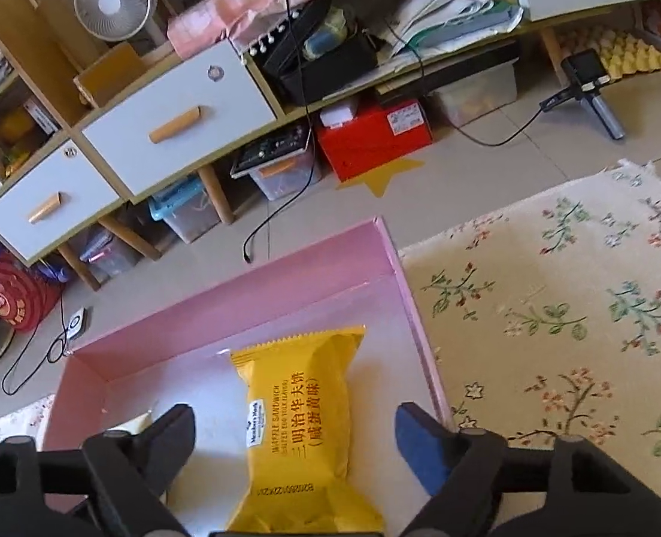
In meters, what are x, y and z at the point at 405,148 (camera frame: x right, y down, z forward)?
(0.163, -0.260, 0.934)

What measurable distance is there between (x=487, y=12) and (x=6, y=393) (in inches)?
60.28

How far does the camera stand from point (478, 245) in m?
0.269

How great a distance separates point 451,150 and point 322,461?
33.01 inches

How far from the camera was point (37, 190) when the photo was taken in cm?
85.7

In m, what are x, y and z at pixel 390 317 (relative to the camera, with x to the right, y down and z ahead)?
(0.035, 0.028, 0.256)

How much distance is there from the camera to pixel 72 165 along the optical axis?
83.9cm

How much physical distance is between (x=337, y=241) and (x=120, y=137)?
75.5cm

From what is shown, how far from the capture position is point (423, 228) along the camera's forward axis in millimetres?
781

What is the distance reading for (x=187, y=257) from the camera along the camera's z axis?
1.030 m

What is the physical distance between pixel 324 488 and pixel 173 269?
944mm

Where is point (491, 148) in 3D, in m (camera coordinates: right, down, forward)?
(0.331, -0.248, 0.849)

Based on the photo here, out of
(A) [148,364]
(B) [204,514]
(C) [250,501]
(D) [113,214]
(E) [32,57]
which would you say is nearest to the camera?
(C) [250,501]

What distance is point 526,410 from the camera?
0.187 m

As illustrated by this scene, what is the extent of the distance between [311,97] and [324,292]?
65.1cm

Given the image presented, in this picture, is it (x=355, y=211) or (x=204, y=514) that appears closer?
(x=204, y=514)

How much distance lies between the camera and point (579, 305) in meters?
0.212

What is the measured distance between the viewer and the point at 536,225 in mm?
259

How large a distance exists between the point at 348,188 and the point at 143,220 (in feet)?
1.705

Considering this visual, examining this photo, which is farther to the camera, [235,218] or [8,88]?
[235,218]

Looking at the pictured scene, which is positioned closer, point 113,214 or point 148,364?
point 148,364

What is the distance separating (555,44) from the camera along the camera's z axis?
80.4 centimetres

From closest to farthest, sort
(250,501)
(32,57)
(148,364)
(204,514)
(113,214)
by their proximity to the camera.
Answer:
(250,501) → (204,514) → (148,364) → (32,57) → (113,214)
